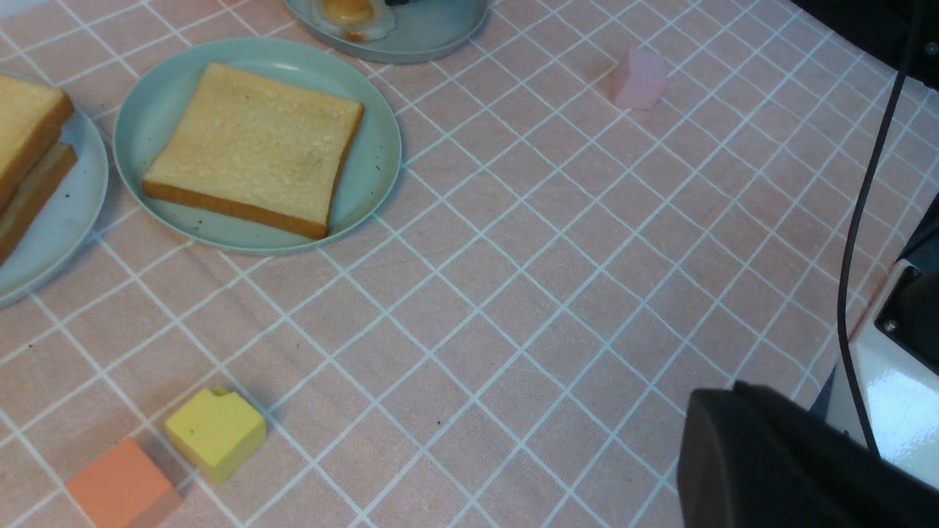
**What width must the gripper clear to close on the yellow block near x=216, y=434? [inches] Leave out the unit.**
1.9

**How do the yellow block near x=216, y=434 and the single toast slice compare, which is closer to the camera?**
yellow block

**If I'm looking through this camera, how far away is the pink block near x=640, y=80? [inches] Leave out the unit.**
24.6

**What depth does the camera see the desk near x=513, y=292 at? [inches] Leave out the unit.**
20.1

**how far away is the grey-blue plate near x=70, y=212 from the camera in this shot
[inches] Leave out the unit.**
16.9

